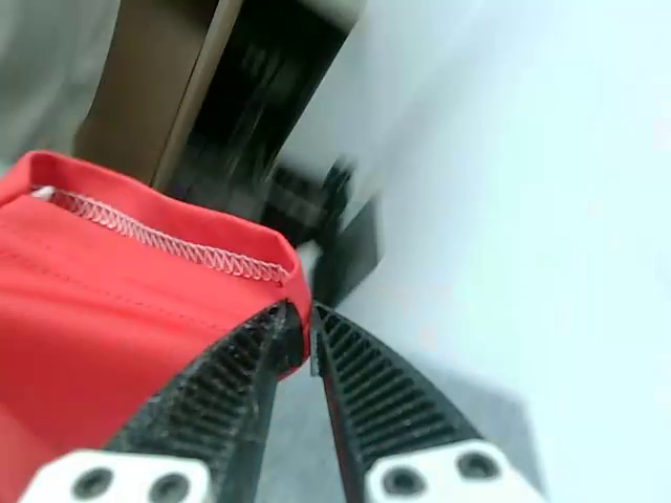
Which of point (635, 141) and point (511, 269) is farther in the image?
point (511, 269)

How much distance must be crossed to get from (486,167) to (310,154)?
577 mm

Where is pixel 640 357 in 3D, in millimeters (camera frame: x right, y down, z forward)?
(316, 115, 485)

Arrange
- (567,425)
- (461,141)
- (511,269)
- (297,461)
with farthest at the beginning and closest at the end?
(461,141) → (511,269) → (567,425) → (297,461)

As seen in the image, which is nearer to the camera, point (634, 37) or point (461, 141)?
point (634, 37)

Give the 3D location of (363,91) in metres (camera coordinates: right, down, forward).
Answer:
(0.076, -0.343, 1.066)

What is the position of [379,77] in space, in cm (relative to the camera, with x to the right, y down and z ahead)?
(10.7, -36.2, 102.7)

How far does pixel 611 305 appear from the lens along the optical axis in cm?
52.1

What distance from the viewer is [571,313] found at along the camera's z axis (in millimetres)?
559

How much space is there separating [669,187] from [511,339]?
251mm

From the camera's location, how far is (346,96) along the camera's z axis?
110.7 centimetres

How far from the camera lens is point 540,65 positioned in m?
0.684

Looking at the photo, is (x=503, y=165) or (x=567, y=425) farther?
(x=503, y=165)

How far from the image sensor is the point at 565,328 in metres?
0.561

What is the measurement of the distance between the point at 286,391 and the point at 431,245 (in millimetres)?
426

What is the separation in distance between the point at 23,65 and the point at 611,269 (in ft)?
2.381

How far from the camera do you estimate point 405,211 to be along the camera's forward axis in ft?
2.910

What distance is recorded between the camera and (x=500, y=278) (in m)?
0.659

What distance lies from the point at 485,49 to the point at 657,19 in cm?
28.6

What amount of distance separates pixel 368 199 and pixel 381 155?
0.096 meters

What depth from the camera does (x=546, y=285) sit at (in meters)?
0.594

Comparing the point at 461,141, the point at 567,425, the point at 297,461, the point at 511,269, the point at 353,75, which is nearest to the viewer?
the point at 297,461

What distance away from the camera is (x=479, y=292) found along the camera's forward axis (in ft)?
2.245
